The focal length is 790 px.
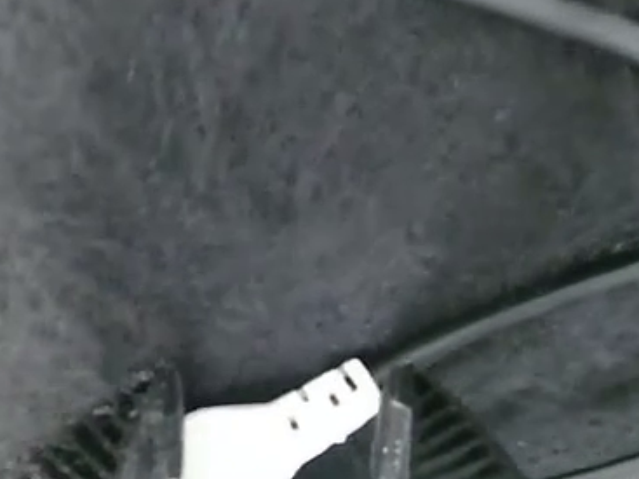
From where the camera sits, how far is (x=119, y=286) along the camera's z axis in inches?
4.18

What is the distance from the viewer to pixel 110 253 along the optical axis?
4.08 inches

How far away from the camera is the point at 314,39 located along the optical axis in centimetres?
9.5

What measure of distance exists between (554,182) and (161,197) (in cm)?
5.2

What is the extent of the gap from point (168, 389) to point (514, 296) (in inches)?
2.04

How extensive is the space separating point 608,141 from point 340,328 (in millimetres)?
43

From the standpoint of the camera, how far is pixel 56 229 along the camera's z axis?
10.1 cm

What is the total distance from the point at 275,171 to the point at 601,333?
57mm

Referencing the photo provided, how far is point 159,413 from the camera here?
0.11 metres

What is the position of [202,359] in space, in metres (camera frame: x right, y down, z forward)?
(-0.017, 0.018, 0.114)

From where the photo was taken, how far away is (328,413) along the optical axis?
0.12 m

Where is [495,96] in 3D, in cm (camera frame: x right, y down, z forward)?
(2.1, -1.7, 10.2)

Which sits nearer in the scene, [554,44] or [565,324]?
[554,44]

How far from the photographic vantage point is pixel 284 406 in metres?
0.12

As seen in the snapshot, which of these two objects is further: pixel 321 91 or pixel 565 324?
pixel 565 324

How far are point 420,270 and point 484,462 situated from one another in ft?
0.09

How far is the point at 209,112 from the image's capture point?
97 millimetres

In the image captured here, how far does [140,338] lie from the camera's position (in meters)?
0.11

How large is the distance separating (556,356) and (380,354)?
0.03 metres

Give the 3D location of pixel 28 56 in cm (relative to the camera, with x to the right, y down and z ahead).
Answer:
(-3.4, -2.1, 9.0)
